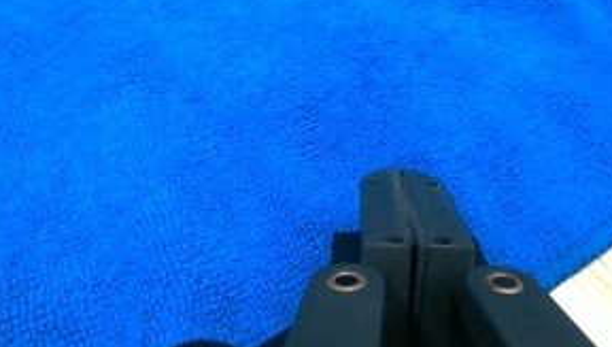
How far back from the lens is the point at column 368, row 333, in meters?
Close to 0.06 m.
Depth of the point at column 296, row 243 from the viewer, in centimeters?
Estimated at 10 cm.
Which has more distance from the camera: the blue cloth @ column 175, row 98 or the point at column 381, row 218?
The blue cloth @ column 175, row 98.
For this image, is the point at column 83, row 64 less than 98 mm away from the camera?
no
